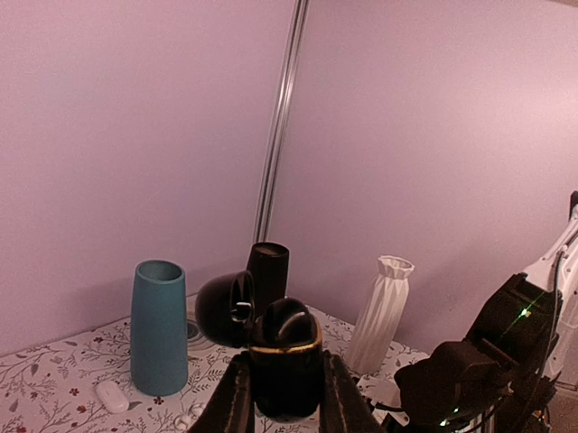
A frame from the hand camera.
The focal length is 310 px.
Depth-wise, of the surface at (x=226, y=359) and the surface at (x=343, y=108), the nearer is the surface at (x=226, y=359).
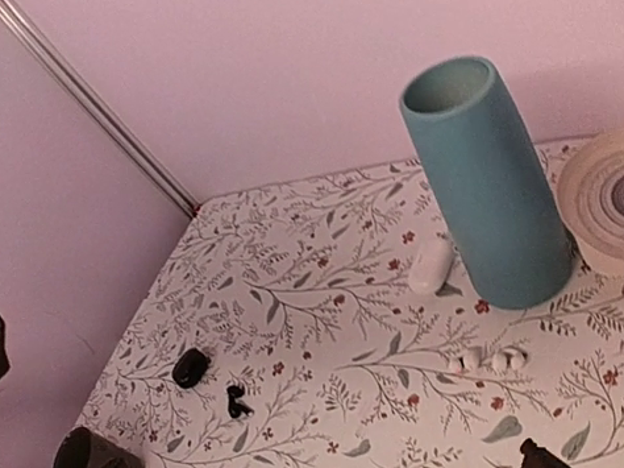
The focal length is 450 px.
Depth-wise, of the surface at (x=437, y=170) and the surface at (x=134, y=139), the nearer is the surface at (x=437, y=170).
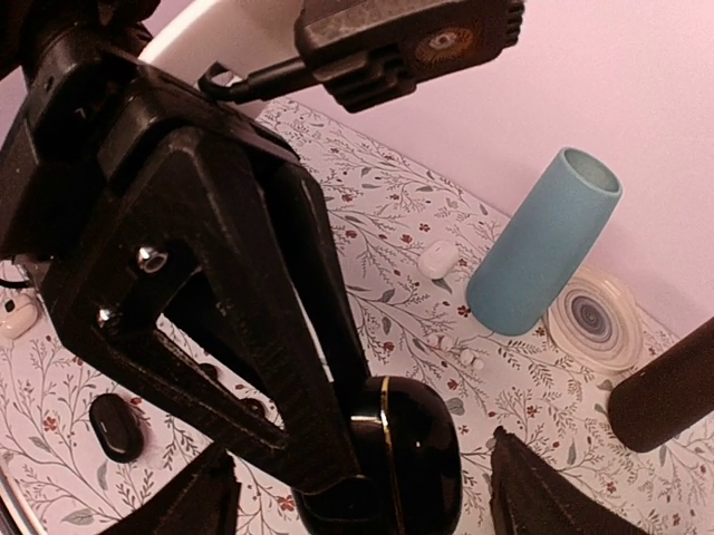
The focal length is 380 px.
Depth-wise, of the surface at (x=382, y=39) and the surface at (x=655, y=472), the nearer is the surface at (x=382, y=39).
